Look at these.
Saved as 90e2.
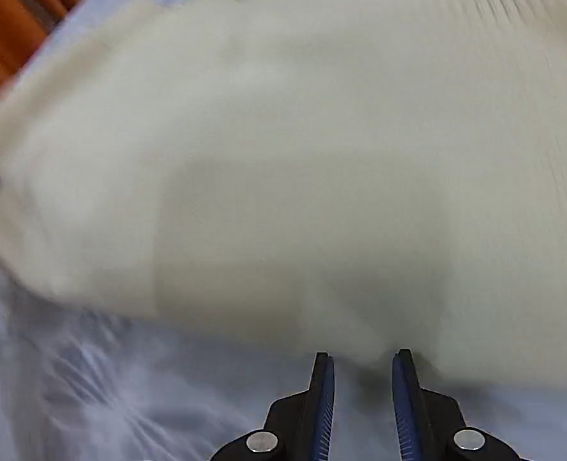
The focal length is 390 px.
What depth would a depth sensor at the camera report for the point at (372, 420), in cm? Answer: Approx. 11.5 cm.
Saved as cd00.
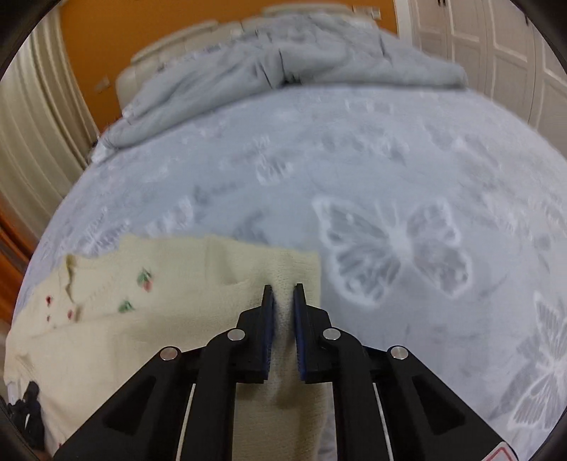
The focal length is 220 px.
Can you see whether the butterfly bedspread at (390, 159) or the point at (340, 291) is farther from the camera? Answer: The butterfly bedspread at (390, 159).
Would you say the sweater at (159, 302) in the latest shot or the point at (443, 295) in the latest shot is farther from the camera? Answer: The sweater at (159, 302) in the latest shot.
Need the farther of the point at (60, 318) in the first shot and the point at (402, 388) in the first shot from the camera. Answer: The point at (60, 318) in the first shot.
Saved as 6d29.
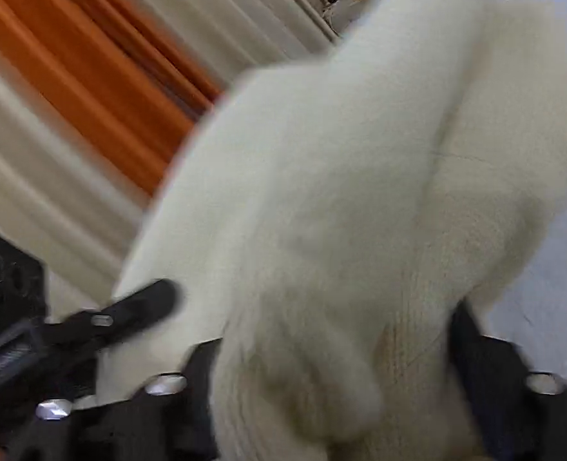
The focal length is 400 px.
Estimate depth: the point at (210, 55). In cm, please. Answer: Approx. 155.4 cm.
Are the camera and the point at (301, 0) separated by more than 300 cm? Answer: No.
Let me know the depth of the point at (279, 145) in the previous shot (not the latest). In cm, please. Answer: Approx. 28.4 cm.
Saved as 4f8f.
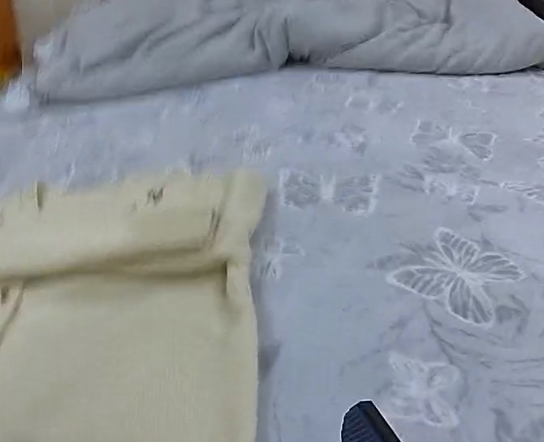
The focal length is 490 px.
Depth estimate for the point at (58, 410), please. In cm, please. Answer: Approx. 31.3 cm.
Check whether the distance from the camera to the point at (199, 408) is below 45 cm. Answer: Yes.
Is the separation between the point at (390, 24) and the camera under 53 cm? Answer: No.
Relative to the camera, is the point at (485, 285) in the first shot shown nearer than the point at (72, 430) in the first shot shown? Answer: Yes.
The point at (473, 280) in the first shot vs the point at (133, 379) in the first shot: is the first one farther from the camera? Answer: No.
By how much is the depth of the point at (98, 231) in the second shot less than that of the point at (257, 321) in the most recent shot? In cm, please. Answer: 14.5 cm.
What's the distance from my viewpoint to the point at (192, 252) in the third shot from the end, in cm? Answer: Approx. 16.5 cm.
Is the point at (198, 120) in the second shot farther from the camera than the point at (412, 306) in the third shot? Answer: Yes.
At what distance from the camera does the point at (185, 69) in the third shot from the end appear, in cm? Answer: Approx. 64.2 cm.
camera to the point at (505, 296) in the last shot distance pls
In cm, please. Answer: Approx. 40.2 cm.
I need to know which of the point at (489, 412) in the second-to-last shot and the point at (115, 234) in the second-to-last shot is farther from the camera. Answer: The point at (115, 234) in the second-to-last shot.
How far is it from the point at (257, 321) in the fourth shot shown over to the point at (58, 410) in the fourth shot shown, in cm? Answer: Approx. 17.6 cm.
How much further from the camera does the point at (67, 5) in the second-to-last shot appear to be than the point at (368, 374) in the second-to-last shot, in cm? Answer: Approx. 104.5 cm.
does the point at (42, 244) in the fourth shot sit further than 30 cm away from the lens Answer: Yes.
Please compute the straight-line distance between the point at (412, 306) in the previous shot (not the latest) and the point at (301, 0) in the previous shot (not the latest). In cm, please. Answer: Approx. 214.8 cm.
